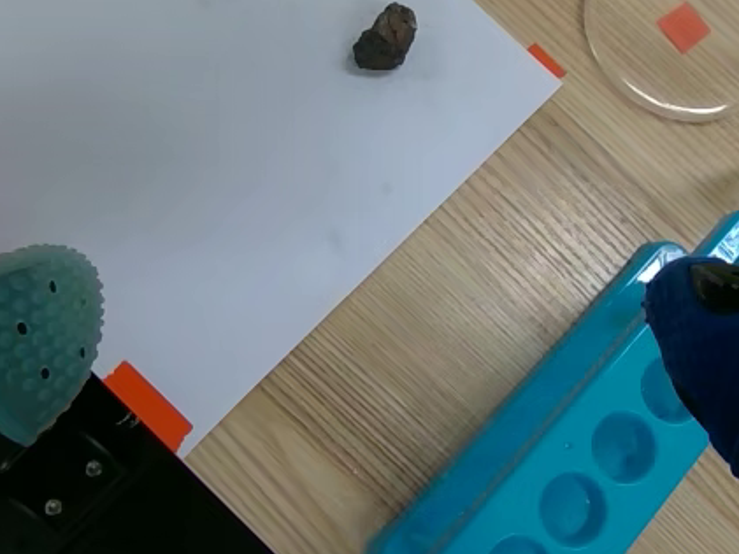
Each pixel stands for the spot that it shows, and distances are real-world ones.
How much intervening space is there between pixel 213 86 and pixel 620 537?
0.715 feet

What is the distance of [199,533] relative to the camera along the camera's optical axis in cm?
23.9

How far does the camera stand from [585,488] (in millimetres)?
202

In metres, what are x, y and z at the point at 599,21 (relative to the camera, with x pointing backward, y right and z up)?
(-0.294, 0.102, 0.114)

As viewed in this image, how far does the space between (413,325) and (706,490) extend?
13.0 centimetres

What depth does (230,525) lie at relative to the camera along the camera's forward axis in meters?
0.24

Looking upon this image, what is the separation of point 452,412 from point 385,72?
13.9 centimetres

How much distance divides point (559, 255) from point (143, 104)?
17.2 centimetres

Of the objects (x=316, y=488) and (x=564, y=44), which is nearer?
(x=316, y=488)

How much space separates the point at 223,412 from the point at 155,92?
126 millimetres

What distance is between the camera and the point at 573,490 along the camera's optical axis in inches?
7.98

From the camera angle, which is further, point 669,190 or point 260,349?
point 669,190

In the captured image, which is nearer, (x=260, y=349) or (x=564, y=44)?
(x=260, y=349)

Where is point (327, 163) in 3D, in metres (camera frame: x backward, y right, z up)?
(-0.271, -0.016, 0.044)

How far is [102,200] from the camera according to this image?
0.26 m

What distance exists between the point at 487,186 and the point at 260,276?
95 mm

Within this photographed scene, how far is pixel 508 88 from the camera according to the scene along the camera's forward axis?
0.933ft

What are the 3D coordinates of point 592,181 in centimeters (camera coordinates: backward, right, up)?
(-27.8, 9.3, 4.0)

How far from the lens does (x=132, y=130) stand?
26.9cm

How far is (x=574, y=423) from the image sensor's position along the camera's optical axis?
0.665 ft

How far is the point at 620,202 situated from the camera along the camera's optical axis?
0.28m
